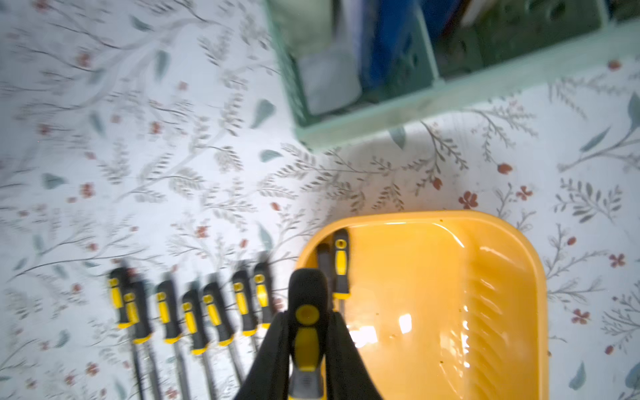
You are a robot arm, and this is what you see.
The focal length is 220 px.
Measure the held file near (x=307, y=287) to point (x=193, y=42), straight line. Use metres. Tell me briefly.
Approximately 0.265m.
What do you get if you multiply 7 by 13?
91
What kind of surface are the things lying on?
They are on a white surface patterned with leafy sprigs and small reddish flowers.
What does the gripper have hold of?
A tool with a black and yellow handle
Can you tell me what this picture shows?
A gripper holds a black and yellow handled tool over a yellow-orange tray, with a row of similar tools to the left and a green divided container above, all on a floral surface.
